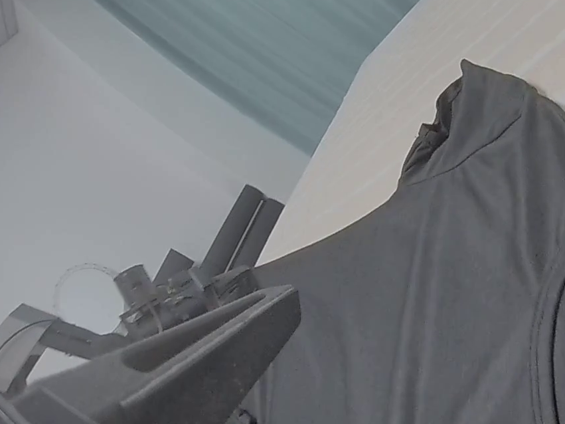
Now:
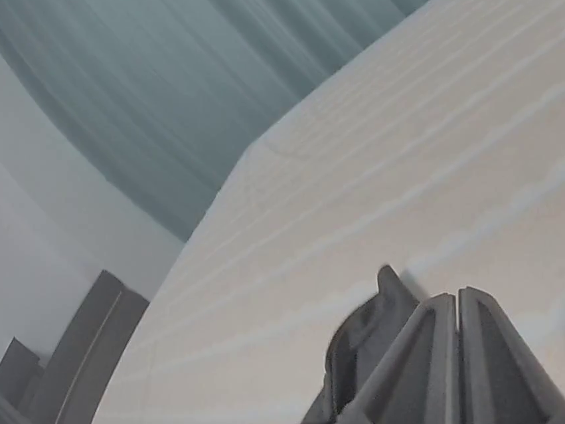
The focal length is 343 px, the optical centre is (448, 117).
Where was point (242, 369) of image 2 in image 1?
[383, 160]
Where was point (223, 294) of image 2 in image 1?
[364, 141]
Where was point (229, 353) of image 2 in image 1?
[373, 160]
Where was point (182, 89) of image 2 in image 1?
[302, 26]
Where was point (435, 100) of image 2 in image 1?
out of view
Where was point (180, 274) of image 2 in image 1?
[324, 155]
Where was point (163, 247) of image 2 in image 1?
[296, 164]
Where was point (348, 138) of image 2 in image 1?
[446, 27]
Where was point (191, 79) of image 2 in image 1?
[308, 16]
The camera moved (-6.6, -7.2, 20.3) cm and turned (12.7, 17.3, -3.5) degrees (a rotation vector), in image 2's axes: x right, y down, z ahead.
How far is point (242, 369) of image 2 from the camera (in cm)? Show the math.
Match in image 1: (383, 160)
Lens distortion: too large to triangulate
Estimated depth ≈ 25.1 cm
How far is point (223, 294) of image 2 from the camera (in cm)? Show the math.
Match in image 1: (364, 141)
Lens distortion: too large to triangulate
Estimated depth ≈ 40.7 cm
